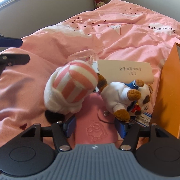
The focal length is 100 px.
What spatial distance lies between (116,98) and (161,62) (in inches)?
8.28

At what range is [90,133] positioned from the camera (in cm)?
14.0

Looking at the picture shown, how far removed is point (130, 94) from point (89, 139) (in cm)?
8.5

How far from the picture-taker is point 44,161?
4.1 cm

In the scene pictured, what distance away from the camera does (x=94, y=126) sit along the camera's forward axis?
5.70 inches

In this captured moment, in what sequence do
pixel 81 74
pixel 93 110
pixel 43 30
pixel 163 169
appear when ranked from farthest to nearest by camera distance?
pixel 43 30
pixel 93 110
pixel 81 74
pixel 163 169

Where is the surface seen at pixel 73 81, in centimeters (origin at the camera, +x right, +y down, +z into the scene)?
(-1.8, -0.9, 11.4)

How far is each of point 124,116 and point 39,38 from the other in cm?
26.5

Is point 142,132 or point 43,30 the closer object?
point 142,132

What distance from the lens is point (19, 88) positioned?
131 mm

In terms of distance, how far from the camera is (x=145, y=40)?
0.908 feet

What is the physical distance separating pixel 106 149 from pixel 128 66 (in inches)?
6.63

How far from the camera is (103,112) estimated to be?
0.154 metres

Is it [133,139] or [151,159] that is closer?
[151,159]

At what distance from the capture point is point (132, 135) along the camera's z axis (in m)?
0.068

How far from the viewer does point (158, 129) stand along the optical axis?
0.070 m

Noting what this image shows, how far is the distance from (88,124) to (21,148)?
0.110m

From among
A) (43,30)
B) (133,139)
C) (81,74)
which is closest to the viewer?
(133,139)

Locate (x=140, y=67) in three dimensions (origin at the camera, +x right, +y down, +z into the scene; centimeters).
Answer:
(10.3, -4.8, 18.7)

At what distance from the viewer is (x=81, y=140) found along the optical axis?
136 millimetres

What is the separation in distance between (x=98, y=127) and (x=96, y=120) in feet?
0.036

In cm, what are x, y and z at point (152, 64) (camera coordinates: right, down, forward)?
(16.8, -7.3, 23.3)

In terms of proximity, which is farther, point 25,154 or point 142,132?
point 142,132
